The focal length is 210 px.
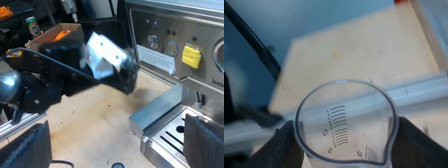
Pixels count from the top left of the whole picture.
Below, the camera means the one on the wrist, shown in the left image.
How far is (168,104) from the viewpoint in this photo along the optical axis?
491 mm

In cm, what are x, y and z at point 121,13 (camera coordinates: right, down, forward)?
(3.5, -39.9, 115.2)

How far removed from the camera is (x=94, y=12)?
2.597 m

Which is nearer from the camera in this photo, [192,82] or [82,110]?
[192,82]

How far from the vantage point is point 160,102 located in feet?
1.649

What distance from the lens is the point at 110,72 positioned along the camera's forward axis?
16.65 inches

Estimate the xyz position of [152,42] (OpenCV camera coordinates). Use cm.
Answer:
(4.8, -5.8, 27.2)

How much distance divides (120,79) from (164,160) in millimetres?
176

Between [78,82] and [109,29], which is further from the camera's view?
[109,29]

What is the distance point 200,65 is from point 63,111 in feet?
1.588

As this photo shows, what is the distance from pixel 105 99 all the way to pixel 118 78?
204 millimetres

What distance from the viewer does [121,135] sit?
515mm

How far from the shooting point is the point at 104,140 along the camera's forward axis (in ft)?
1.692

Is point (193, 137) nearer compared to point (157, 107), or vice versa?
point (193, 137)

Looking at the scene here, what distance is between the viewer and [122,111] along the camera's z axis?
578mm

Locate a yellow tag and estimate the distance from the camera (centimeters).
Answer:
[191,56], 22.6 centimeters

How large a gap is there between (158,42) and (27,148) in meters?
0.219

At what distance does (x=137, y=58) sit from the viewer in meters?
0.323
